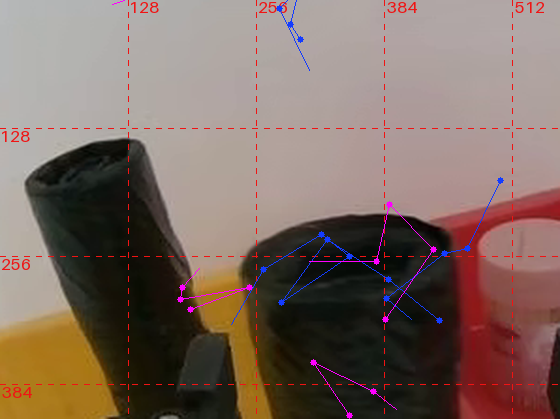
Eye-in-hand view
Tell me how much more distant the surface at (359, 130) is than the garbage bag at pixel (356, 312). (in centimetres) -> approx. 27.4 centimetres
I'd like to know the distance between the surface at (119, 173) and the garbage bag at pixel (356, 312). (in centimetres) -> approx. 12.9 centimetres
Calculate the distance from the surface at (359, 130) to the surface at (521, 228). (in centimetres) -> approx. 12.0 centimetres
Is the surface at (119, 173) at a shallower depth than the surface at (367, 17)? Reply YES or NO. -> YES
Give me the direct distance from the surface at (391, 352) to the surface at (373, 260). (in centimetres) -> approx. 2.7 centimetres
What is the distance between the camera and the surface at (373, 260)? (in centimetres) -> approx. 17.6 centimetres
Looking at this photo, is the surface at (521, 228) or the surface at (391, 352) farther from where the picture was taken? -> the surface at (521, 228)
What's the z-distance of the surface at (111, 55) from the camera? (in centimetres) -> approx. 38.0 centimetres
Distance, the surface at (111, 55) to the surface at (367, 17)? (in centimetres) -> approx. 13.4 centimetres
